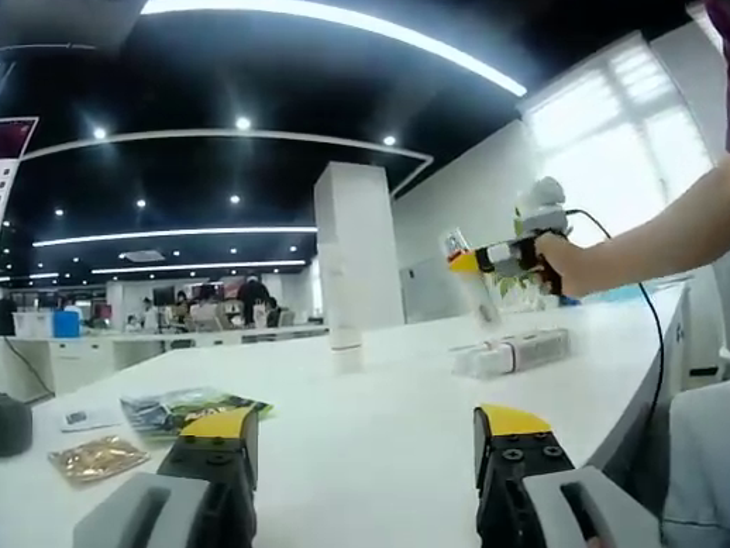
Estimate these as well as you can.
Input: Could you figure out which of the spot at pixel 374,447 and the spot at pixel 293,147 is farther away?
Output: the spot at pixel 293,147
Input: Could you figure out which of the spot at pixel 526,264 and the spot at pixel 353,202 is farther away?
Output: the spot at pixel 353,202
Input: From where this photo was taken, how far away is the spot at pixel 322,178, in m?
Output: approx. 3.50 meters
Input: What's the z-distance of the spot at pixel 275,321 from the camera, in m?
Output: approx. 3.38 meters
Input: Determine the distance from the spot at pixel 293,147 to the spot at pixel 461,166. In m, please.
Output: approx. 1.97 meters
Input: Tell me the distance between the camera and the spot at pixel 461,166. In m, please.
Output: approx. 3.31 meters
